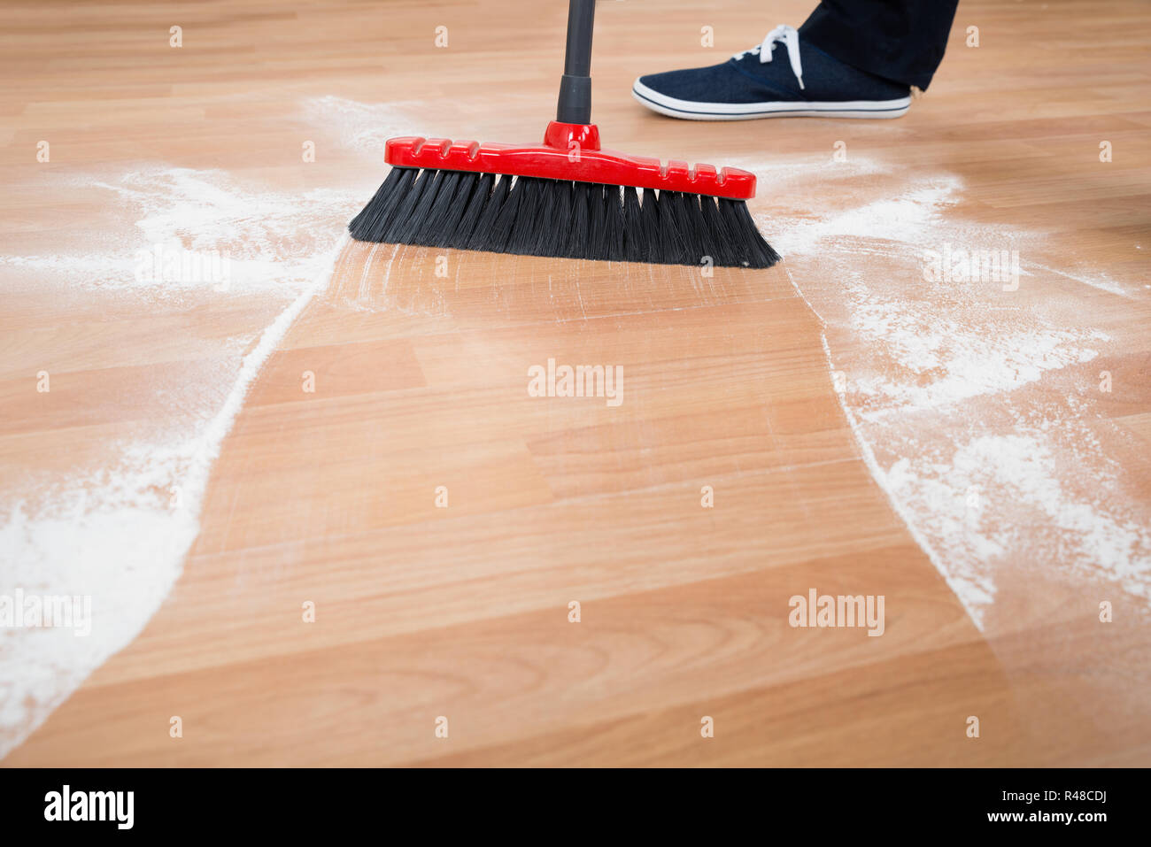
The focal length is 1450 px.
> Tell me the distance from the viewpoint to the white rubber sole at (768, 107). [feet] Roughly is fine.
~5 ft.
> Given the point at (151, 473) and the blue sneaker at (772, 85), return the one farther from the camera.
The blue sneaker at (772, 85).
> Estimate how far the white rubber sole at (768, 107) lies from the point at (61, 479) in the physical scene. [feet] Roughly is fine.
~3 ft.
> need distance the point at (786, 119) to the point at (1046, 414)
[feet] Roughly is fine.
~2 ft.
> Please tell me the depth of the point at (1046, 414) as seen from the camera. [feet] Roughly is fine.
~3 ft.
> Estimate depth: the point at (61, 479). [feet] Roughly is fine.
~3 ft.
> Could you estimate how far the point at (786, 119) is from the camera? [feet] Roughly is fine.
~5 ft.
